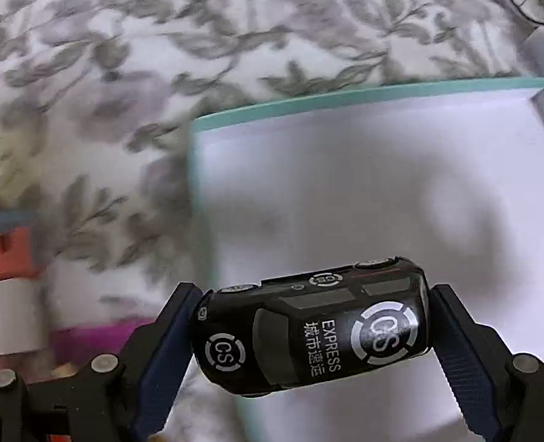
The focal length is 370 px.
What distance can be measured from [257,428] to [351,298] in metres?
0.126

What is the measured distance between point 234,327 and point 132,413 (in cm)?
3.7

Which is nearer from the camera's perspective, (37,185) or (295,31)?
(37,185)

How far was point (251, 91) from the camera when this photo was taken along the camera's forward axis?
0.241m

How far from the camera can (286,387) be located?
95 millimetres

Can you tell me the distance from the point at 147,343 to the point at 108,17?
276 mm

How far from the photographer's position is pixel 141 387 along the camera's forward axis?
0.239ft

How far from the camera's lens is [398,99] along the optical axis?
0.225 meters

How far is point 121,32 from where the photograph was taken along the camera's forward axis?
9.76 inches

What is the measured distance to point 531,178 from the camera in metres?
0.235

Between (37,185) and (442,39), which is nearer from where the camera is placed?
(37,185)

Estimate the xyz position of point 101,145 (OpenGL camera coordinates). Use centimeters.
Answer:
(-11.4, 4.8, -22.5)

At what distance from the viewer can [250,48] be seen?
24.9 cm

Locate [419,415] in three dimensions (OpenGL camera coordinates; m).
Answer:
(0.085, -0.119, -0.190)

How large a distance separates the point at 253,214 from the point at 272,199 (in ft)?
0.047

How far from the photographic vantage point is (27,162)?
0.621 ft

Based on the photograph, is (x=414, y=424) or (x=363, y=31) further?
(x=363, y=31)

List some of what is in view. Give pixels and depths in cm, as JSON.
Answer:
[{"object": "black toy car", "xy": [313, 334], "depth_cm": 9.1}, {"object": "teal-rimmed tray", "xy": [374, 92], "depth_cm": 21.4}]
